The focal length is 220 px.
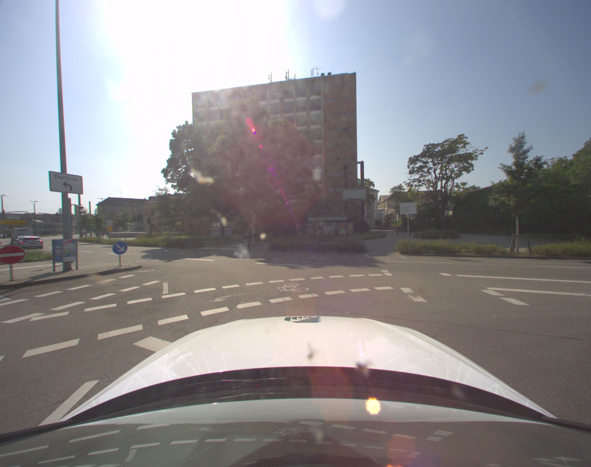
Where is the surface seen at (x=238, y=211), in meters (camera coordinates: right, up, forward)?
(-7.89, 2.69, 28.62)

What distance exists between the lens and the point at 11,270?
32.8 ft

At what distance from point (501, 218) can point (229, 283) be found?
3227 centimetres

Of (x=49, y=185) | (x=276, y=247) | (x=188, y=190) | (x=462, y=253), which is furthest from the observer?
(x=188, y=190)

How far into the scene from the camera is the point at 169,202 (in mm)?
25427

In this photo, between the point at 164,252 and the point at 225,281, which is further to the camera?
the point at 164,252

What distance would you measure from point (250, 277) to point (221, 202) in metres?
22.2

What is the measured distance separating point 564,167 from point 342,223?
1863cm

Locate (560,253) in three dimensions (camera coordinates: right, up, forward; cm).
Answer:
(1413, -114, 1197)

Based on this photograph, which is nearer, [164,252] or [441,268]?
[441,268]

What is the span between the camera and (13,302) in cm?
525

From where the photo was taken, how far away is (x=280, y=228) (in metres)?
37.0

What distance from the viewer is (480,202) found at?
29.0 metres

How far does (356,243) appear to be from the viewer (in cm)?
1602

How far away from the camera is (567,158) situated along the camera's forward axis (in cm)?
1772

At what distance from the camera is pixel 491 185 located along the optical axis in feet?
43.1

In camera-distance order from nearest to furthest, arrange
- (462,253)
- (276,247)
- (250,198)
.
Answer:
(462,253) < (276,247) < (250,198)

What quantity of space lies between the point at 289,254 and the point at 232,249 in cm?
743

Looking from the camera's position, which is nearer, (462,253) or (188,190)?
(462,253)

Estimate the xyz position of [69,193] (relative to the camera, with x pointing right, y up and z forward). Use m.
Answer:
(-9.24, 1.54, 8.88)

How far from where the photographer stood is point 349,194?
106 ft

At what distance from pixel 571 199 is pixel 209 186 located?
111 ft

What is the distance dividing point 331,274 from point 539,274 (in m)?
6.94
